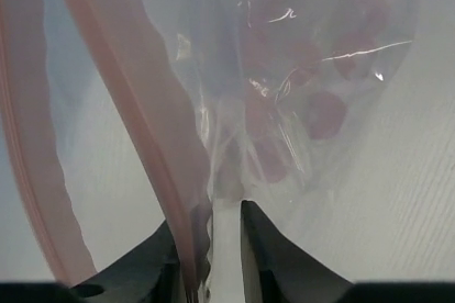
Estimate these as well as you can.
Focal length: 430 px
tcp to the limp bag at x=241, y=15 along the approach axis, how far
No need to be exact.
150 mm

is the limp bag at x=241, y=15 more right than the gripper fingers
yes

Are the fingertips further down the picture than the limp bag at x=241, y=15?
yes

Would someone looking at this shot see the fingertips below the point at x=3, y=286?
no

